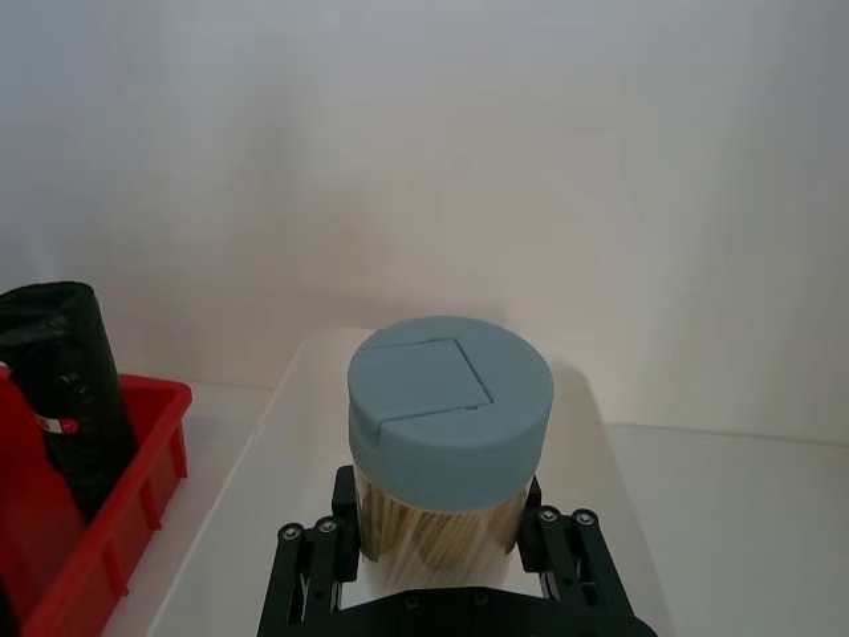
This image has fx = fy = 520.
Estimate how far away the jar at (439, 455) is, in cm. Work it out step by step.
Real size ≈ 4.2 cm
Edge pixels: (353, 457), (540, 453)
Apparent size = sqrt((540 - 353)^2 + (457 - 453)^2) = 187 px
Distance = focal length * real size / apparent size = 520 * 4.2 / 187 = 11.7 cm
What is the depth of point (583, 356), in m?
0.465
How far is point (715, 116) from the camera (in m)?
0.364
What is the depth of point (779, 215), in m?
0.399
